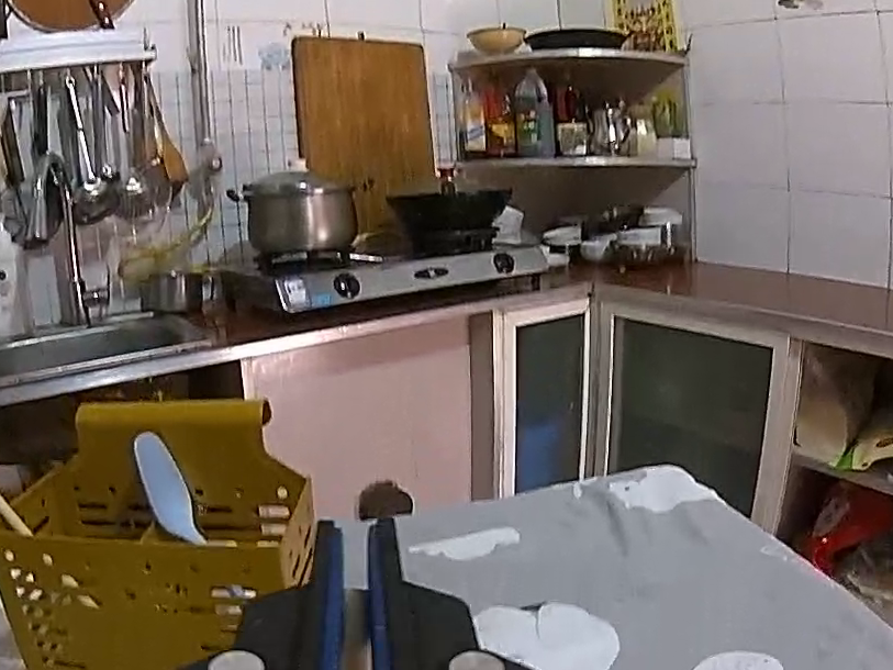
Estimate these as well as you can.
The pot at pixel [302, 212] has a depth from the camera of 1392 mm.
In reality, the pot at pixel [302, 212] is 229 mm wide.
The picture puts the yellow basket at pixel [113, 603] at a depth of 278 mm.
